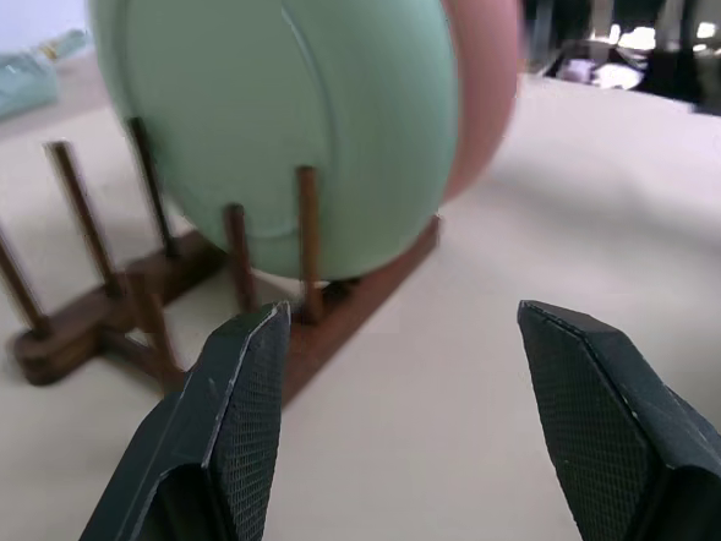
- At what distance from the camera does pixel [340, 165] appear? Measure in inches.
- 7.2 inches
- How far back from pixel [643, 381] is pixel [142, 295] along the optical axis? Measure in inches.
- 2.9 inches
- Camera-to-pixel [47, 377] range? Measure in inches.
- 8.4 inches
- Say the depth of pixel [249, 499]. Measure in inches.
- 2.7 inches
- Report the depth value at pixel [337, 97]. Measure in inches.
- 6.6 inches
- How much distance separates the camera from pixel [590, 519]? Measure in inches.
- 2.9 inches
